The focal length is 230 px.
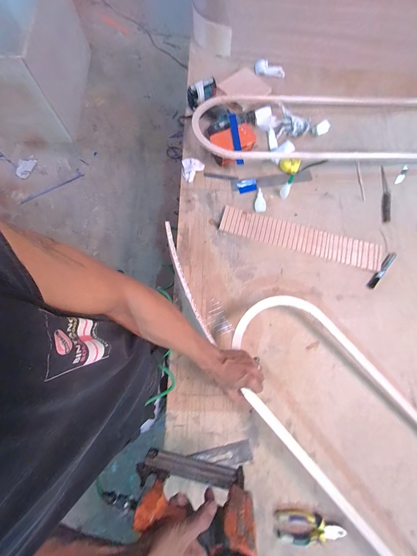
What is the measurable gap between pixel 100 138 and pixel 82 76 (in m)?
0.55

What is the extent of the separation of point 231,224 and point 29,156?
5.803 feet

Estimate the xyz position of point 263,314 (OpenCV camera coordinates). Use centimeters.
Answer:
(16.0, 10.5, 68.1)

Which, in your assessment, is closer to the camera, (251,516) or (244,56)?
(251,516)

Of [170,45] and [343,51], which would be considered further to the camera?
[170,45]

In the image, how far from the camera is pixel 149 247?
5.179ft

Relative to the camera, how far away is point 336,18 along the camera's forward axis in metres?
0.81

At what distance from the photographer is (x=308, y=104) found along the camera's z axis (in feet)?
2.92

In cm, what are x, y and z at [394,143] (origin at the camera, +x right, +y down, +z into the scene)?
(66.6, -48.0, 83.8)

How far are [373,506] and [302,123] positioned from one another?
111.0cm

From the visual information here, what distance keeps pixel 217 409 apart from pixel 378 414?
421 mm

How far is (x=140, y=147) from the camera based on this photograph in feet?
5.75

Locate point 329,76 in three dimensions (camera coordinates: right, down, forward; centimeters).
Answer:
(48.9, -81.2, 94.7)

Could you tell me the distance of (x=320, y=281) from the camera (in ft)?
2.33

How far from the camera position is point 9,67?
139.7 cm

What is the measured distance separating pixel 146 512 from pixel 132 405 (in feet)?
0.51

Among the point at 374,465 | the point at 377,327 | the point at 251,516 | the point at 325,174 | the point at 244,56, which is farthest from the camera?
the point at 244,56

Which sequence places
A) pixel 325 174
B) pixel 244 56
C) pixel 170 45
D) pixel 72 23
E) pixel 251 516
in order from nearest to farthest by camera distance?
1. pixel 251 516
2. pixel 325 174
3. pixel 244 56
4. pixel 72 23
5. pixel 170 45

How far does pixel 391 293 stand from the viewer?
0.69 metres

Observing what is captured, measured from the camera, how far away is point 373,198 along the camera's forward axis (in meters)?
0.78

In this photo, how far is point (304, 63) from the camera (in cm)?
93.0

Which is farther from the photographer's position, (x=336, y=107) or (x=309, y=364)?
(x=336, y=107)

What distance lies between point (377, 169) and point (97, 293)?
38.52 inches
